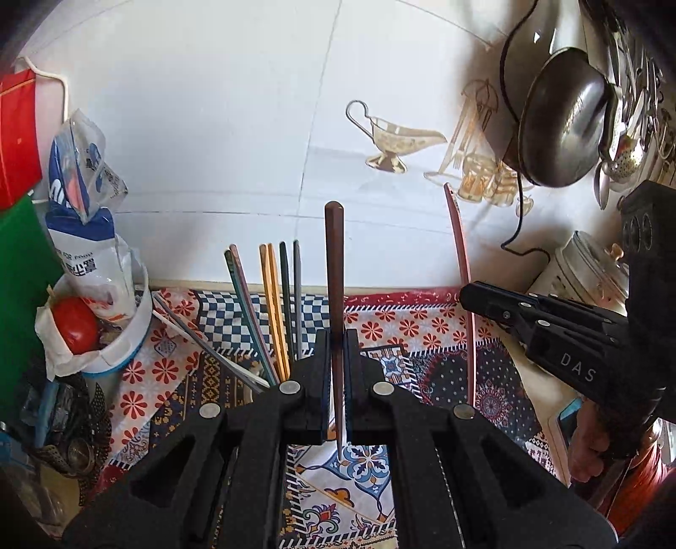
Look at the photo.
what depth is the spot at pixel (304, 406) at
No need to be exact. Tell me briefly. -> Seen from the camera, the spot at pixel (304, 406) lies at a depth of 3 in.
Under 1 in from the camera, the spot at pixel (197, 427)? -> no
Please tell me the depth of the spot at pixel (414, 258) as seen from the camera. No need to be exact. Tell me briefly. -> The z-distance from the camera to the spot at pixel (414, 258) is 16 in.
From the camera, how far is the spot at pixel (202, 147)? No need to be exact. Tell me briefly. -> Looking through the camera, the spot at pixel (202, 147) is about 9 in away.
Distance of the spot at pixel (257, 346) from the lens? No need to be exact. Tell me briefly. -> The z-distance from the camera to the spot at pixel (257, 346) is 10 in.
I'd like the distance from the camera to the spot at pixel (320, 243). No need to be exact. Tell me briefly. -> The spot at pixel (320, 243) is at a depth of 14 in.
